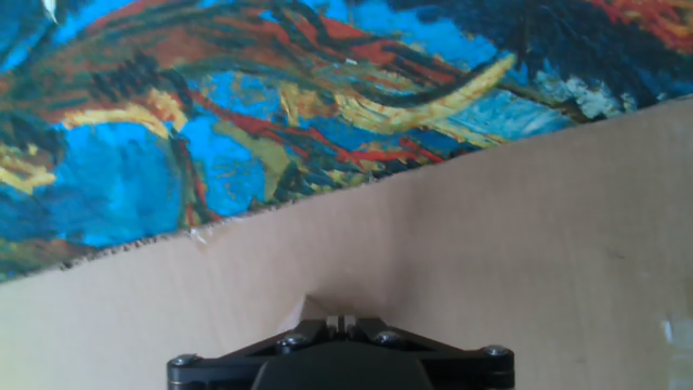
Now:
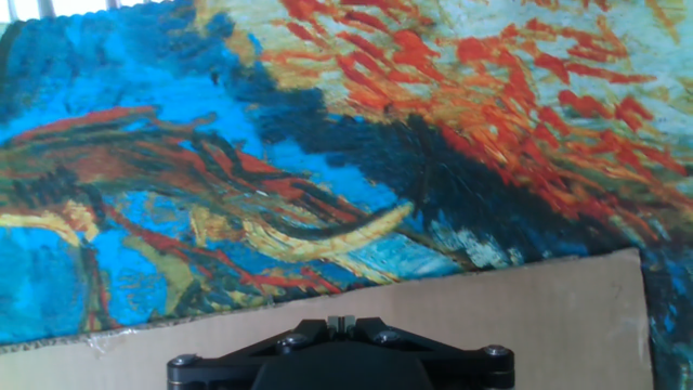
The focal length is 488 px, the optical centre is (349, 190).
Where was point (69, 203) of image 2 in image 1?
[153, 92]
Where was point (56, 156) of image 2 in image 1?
[133, 42]
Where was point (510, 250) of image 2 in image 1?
[622, 96]
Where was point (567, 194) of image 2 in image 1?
[681, 26]
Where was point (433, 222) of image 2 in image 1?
[539, 73]
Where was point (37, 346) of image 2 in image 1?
[137, 245]
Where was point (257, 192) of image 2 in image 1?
[346, 60]
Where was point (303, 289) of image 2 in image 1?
[403, 162]
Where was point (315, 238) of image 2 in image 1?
[412, 105]
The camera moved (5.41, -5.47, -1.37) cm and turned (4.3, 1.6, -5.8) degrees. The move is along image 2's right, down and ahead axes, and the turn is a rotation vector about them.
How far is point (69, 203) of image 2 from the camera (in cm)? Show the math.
In image 1: (153, 92)
Lens distortion: small
Without the rotation = (153, 92) rotated by (-4.3, -1.6, 5.8) degrees = (149, 109)
Parallax in y = 109 − 203 = -94 px
Pixels from centre = 109 − 190 = -81 px
Depth = (focal length × move down − pixels from centre × move ahead) ÷ parallax = (488 × (-5.47) − (-81) × (-1.37)) ÷ (-94) = (-2669.36 − 110.97) ÷ (-94) = -2780.33 ÷ (-94) = 29.6 cm
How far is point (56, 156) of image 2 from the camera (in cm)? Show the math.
In image 1: (133, 42)
Lens distortion: small
Without the rotation = (133, 42) rotated by (-4.3, -1.6, 5.8) degrees = (136, 58)
Parallax in y = 58 − 156 = -98 px
Pixels from centre = 58 − 190 = -132 px
Depth = (focal length × move down − pixels from centre × move ahead) ÷ parallax = (488 × (-5.47) − (-132) × (-1.37)) ÷ (-98) = (-2669.36 − 180.84) ÷ (-98) = -2850.2 ÷ (-98) = 29.1 cm
